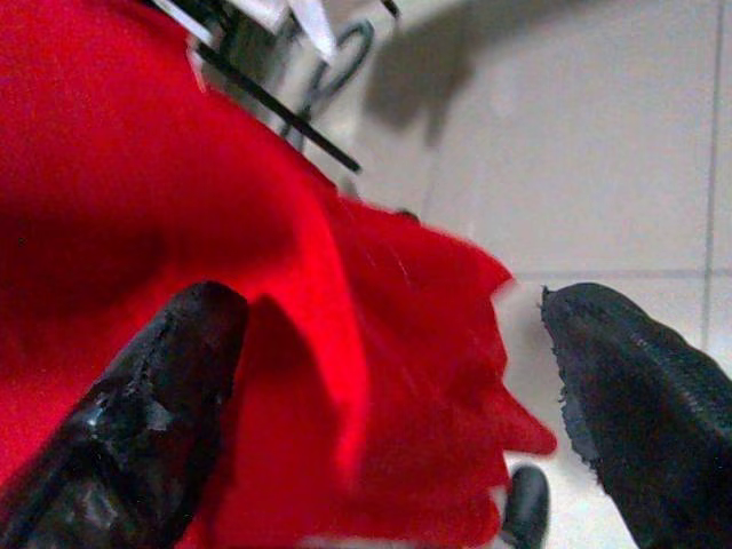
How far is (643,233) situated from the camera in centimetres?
72.5

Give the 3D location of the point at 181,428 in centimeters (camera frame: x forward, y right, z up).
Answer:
(6.6, -2.7, -2.4)

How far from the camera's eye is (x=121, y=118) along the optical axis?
99mm

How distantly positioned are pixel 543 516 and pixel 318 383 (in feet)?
2.348

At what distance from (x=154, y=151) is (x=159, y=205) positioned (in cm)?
1.2

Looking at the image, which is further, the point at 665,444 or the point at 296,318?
the point at 296,318

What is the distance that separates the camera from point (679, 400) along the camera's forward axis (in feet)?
0.204

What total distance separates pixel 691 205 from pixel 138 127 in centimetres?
80.8

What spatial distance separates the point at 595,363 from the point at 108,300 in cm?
10.3

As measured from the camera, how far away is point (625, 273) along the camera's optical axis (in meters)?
0.723

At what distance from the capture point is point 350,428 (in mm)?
93

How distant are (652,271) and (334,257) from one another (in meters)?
0.744

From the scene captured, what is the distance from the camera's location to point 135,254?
105 millimetres

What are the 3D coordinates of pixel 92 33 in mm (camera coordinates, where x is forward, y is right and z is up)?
(91, -54, 46)

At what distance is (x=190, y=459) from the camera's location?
67 millimetres

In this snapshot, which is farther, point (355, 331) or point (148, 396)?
point (355, 331)

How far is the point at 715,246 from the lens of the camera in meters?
0.654

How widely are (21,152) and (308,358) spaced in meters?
0.072

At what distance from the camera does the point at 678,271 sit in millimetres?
675

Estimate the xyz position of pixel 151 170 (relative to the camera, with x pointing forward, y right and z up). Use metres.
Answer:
(0.105, -0.049, 0.022)

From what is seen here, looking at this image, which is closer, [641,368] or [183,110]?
[641,368]
